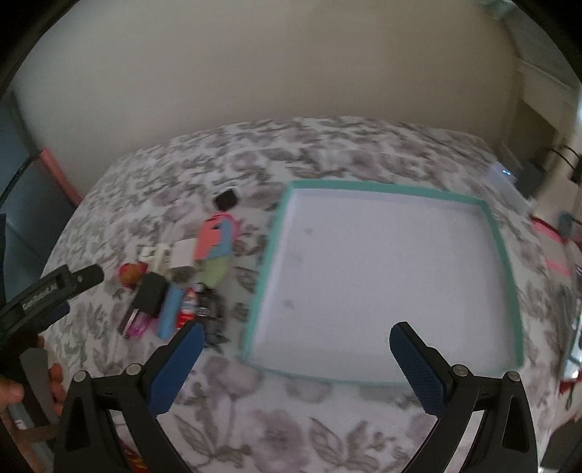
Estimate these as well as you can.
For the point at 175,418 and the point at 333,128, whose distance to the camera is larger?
the point at 333,128
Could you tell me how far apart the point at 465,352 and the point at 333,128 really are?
about 44.7 cm
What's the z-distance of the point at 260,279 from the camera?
about 21.4 cm
